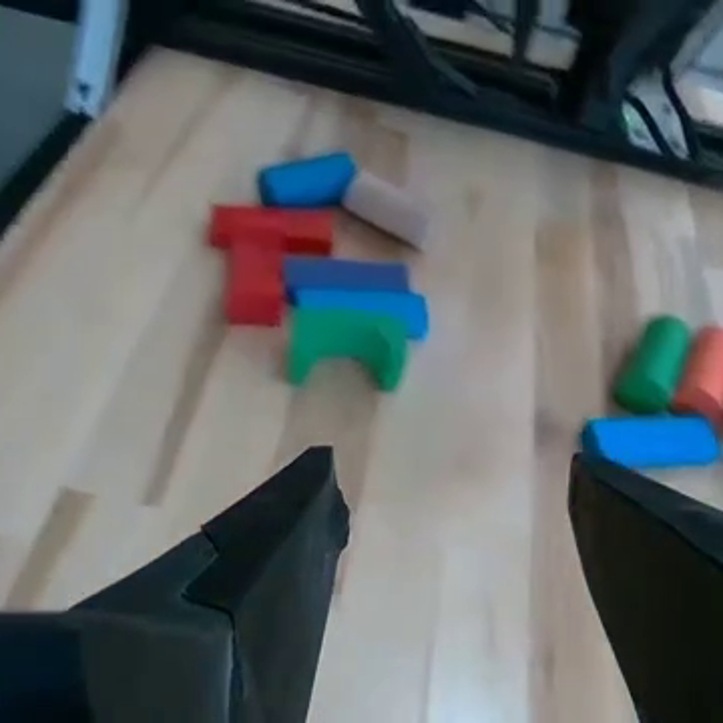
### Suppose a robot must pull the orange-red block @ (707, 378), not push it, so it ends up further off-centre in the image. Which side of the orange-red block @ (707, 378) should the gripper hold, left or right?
right

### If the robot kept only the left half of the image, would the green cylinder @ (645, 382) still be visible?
no

